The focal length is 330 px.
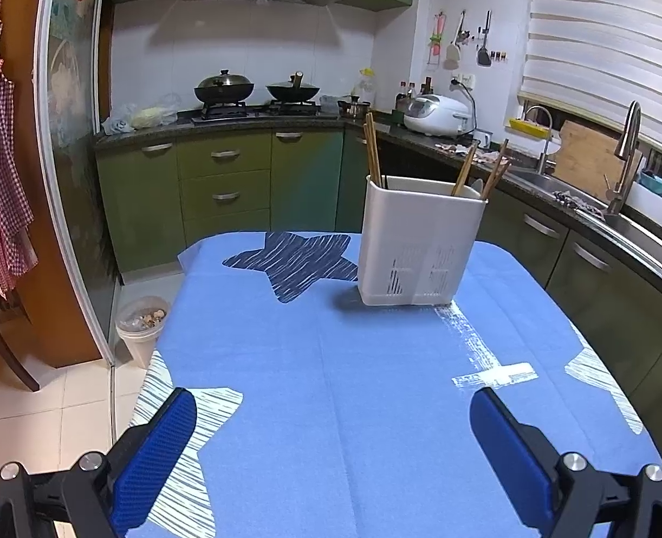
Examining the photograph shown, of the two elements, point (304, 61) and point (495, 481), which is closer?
point (495, 481)

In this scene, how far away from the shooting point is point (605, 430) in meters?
0.256

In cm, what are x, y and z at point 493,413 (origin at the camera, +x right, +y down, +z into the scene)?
(5.1, 4.4, 8.8)

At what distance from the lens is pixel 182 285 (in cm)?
44.2

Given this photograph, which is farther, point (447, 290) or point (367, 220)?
point (447, 290)

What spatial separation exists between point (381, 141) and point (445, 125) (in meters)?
0.339

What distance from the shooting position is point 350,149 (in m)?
1.687

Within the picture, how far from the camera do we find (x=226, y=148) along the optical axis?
1.488 metres

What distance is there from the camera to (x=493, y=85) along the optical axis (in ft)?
4.523

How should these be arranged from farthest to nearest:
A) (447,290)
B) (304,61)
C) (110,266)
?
(304,61), (110,266), (447,290)

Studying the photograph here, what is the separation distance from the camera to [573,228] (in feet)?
2.337

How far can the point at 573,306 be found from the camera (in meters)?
0.740

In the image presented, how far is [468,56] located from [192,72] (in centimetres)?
158.1

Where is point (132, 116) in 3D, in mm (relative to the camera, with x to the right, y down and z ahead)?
(-1017, -816, 1372)

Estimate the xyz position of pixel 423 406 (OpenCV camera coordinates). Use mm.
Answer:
(91, 133, 298)

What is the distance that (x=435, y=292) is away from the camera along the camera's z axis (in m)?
0.432

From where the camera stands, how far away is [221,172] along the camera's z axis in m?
1.537

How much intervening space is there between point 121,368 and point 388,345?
1.234 m

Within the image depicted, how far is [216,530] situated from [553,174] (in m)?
1.520

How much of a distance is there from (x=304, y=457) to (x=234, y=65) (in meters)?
2.136

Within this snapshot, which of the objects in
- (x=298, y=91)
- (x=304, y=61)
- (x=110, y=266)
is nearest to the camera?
(x=110, y=266)

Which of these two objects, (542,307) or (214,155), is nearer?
(542,307)

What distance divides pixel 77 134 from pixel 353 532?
60.70 inches
